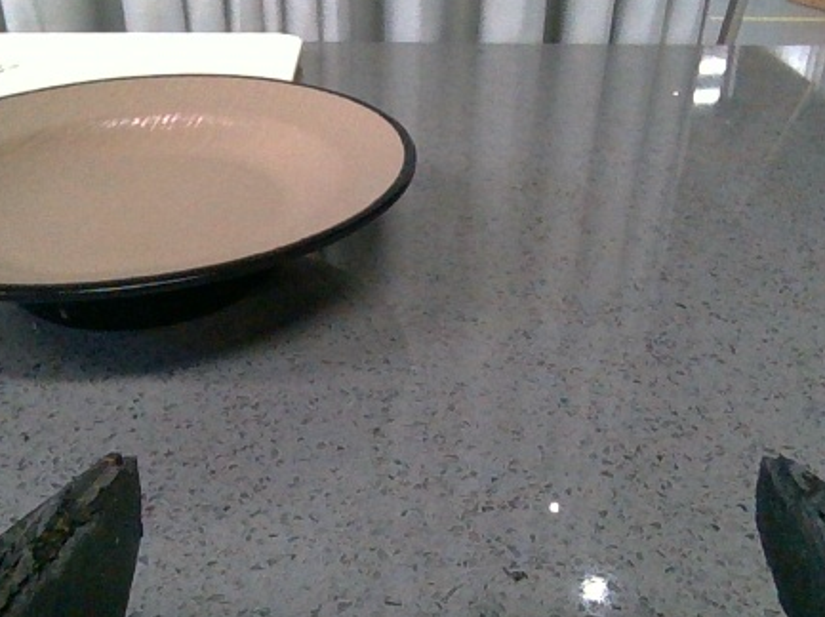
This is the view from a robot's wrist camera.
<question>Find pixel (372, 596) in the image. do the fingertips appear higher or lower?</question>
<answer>In the image, the fingertips appear higher than pixel (372, 596).</answer>
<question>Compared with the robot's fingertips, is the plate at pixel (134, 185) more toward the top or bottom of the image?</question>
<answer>The plate at pixel (134, 185) is nearer the top of the image than the robot's fingertips.</answer>
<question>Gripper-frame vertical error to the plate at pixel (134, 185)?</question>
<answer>Shift 5.7 centimeters down.</answer>
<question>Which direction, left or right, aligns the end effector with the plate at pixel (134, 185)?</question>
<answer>Left, no doubt.</answer>
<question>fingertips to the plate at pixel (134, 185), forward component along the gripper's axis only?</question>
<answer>It's 25.5 centimeters.</answer>
